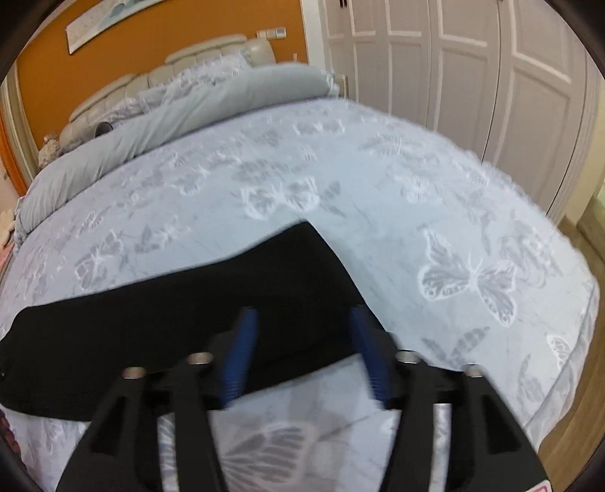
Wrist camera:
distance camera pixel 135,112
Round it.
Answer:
88 cm
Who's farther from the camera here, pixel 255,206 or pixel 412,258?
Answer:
pixel 255,206
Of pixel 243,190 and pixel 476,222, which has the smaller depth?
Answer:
pixel 476,222
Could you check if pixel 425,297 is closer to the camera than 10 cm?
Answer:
no
